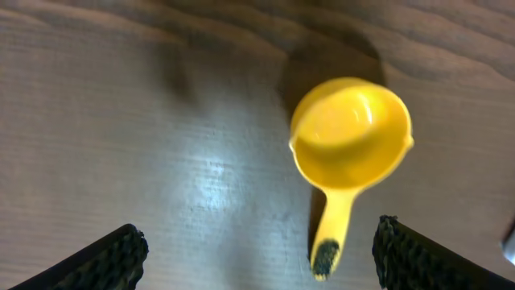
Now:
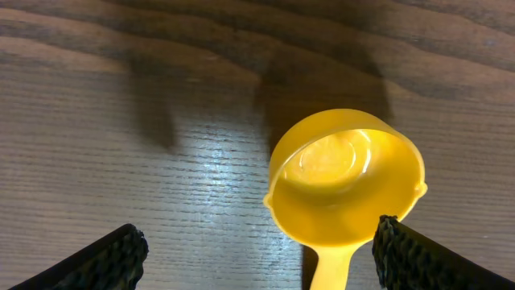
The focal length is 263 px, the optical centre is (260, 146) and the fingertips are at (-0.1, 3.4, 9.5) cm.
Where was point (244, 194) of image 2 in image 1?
[266, 151]
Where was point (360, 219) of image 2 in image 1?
[360, 169]
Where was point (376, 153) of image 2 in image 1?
[375, 118]
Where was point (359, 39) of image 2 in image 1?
[364, 29]
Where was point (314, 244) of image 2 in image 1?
[323, 186]
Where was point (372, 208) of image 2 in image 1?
[369, 162]
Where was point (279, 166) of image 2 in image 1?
[302, 117]
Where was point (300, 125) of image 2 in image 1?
[317, 88]
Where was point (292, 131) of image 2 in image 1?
[310, 94]
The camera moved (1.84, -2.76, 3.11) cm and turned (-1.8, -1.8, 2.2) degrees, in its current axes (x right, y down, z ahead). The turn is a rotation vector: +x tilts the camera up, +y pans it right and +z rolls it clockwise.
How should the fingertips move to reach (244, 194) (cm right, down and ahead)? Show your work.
Same point in image 1: (266, 151)
Lens distortion: small
Corrected for the turn = (266, 151) rotated by (1.8, 1.8, -2.2) degrees = (274, 142)
Disparity in y = 142 - 194 = -52 px
Pixels from centre = 142 - 146 = -4 px
Depth = (focal length * move down - pixels from centre * move ahead) / disparity = (263 * (-2.76) - (-4) * 3.11) / (-52) = (-725.88 - (-12.44)) / (-52) = -713.44 / (-52) = 13.7 cm
Right of the camera = (x - centre x) * depth / focal length = (244 - 260) * 13.7 / 263 = -0.8 cm
Down from the camera = (y - centre y) * depth / focal length = (194 - 146) * 13.7 / 263 = 2.5 cm
Offset = (right, down, depth) - fingertips = (-0.8, 2.5, 13.7) - (-0.1, 3.4, 9.5) = (-0.7, -0.9, 4.2) cm
Is that point where the fingertips would close? no
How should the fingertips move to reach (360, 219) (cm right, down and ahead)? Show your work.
Same point in image 1: (360, 169)
Lens distortion: small
Corrected for the turn = (360, 169) rotated by (1.8, 1.8, -2.2) degrees = (370, 157)
Disparity in y = 157 - 219 = -62 px
Pixels from centre = 157 - 146 = 11 px
Depth = (focal length * move down - pixels from centre * move ahead) / disparity = (263 * (-2.76) - 11 * 3.11) / (-62) = (-725.88 - 34.21) / (-62) = -760.09 / (-62) = 12.3 cm
Right of the camera ≈ 4.8 cm
Down from the camera ≈ 3.5 cm
Offset = (right, down, depth) - fingertips = (4.8, 3.5, 12.3) - (-0.1, 3.4, 9.5) = (4.9, 0.1, 2.8) cm
Is that point where the fingertips would close? no
